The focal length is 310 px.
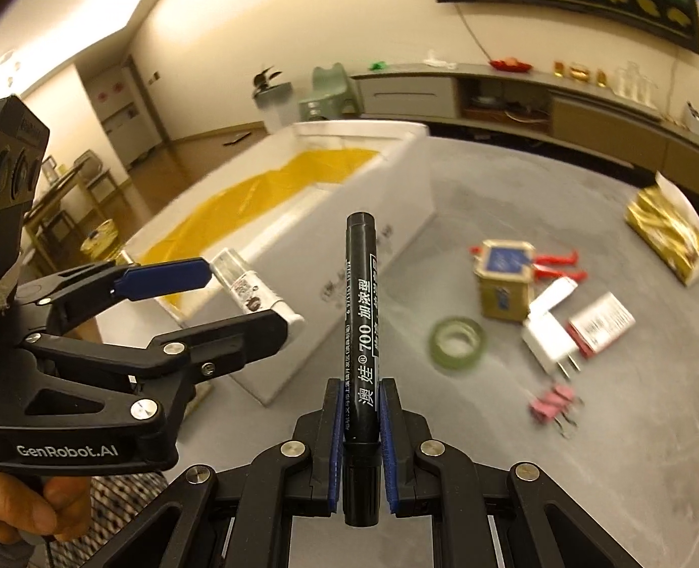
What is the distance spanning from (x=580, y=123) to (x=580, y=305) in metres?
1.278

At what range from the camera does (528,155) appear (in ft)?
1.488

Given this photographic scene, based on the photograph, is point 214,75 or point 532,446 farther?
point 214,75

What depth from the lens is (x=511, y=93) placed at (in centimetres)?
133.8

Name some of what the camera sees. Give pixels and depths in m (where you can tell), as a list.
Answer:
- box (341,255)
- black marker pen (361,316): 0.122 m

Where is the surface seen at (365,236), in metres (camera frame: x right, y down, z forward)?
(0.007, -0.021, 0.139)

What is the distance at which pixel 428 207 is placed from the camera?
0.364 meters

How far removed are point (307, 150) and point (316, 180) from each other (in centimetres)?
5.7

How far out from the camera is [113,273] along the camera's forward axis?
12.7cm

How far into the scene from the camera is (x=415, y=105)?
58.53 inches

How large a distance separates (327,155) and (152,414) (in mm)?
433

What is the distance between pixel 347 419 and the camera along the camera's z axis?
104 millimetres

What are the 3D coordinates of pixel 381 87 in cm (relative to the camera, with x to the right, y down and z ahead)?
(17.4, -112.7, 152.3)

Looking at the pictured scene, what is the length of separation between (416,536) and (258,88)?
109.41 inches

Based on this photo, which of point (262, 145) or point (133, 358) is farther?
point (262, 145)

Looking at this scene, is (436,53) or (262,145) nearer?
(262,145)

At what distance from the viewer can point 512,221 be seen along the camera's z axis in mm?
344

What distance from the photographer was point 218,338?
10.0 cm
